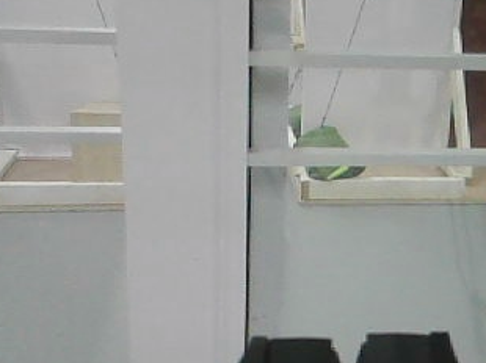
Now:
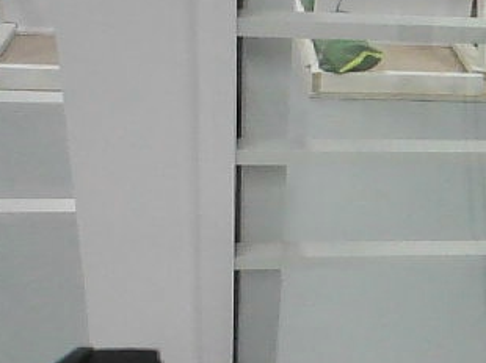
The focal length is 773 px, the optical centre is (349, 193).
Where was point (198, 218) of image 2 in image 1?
[223, 104]
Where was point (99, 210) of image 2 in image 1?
[142, 97]
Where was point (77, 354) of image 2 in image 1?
on the gripper
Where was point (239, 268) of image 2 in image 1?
[255, 159]
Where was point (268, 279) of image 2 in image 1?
[280, 180]
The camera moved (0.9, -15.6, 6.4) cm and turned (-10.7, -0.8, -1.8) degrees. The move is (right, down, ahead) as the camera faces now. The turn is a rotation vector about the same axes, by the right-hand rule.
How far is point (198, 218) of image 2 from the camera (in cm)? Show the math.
In image 1: (223, 104)
Lens distortion: small
Corrected for the turn = (223, 104) rotated by (10.7, 0.8, 1.8) degrees = (234, -51)
Parallax in y = -51 - 218 = -269 px
Pixels from centre = -51 - 193 = -244 px
Depth = (focal length · move down - pixels from centre · move ahead) / parallax = (773 · (-15.6) - (-244) · 6.4) / (-269) = (-12058.8 - (-1561.6)) / (-269) = -10497.2 / (-269) = 39.0 cm
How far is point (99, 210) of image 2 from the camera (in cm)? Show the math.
In image 1: (142, 97)
Lens distortion: small
Corrected for the turn = (142, 97) rotated by (10.7, 0.8, 1.8) degrees = (151, -61)
Parallax in y = -61 - 210 = -271 px
Pixels from centre = -61 - 193 = -254 px
Depth = (focal length · move down - pixels from centre · move ahead) / parallax = (773 · (-15.6) - (-254) · 6.4) / (-271) = (-12058.8 - (-1625.6)) / (-271) = -10433.2 / (-271) = 38.5 cm
